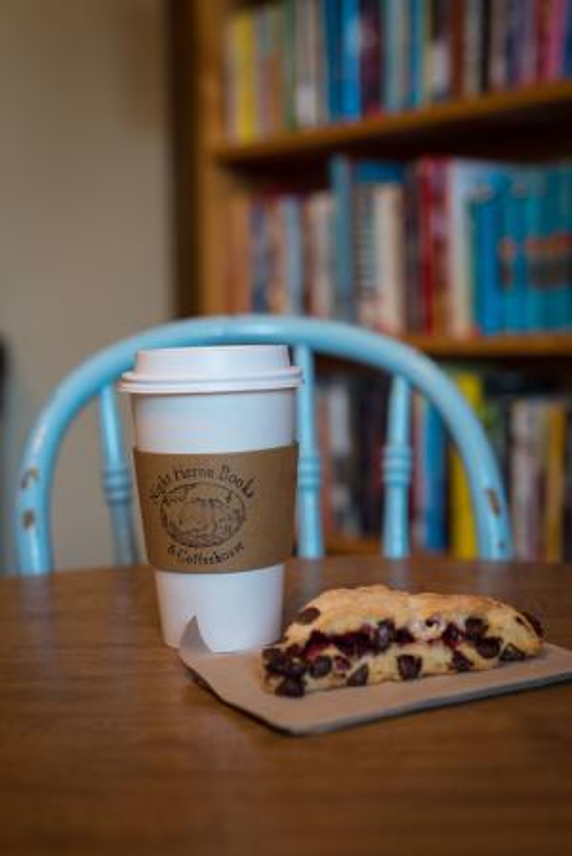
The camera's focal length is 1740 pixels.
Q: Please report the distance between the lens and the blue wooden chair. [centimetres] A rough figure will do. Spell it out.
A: One hundred thirty-four centimetres
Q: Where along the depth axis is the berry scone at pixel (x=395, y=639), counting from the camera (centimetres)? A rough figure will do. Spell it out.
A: Eighty-five centimetres
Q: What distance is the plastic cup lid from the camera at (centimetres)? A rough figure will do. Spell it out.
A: Ninety centimetres
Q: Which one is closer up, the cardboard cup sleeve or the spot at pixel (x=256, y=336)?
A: The cardboard cup sleeve
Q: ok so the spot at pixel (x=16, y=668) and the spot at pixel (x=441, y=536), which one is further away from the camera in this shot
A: The spot at pixel (x=441, y=536)
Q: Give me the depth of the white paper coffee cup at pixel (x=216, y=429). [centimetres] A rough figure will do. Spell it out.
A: Ninety centimetres
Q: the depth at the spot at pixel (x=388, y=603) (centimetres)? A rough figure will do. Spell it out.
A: Eighty-seven centimetres
